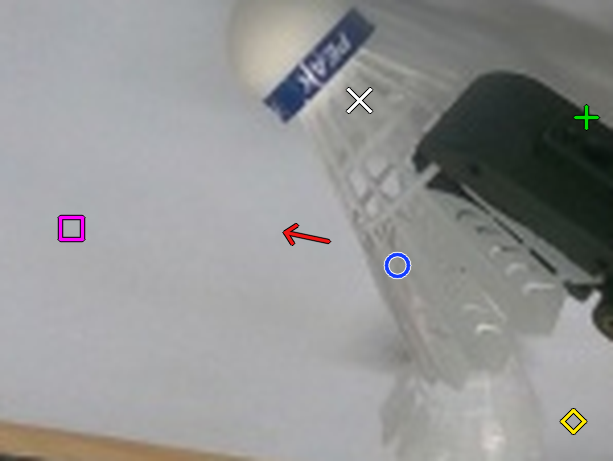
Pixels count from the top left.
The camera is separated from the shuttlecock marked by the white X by 6 in.
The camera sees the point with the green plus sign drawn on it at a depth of 6 in.
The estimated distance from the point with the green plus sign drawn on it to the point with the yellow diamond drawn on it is 12 in.
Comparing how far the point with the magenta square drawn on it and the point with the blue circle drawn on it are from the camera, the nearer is the point with the blue circle drawn on it.
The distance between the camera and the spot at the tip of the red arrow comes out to 12 in.
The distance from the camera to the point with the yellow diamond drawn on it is 17 in.
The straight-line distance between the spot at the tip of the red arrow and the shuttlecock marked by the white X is 5 in.
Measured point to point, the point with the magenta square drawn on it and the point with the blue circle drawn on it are 6 in apart.
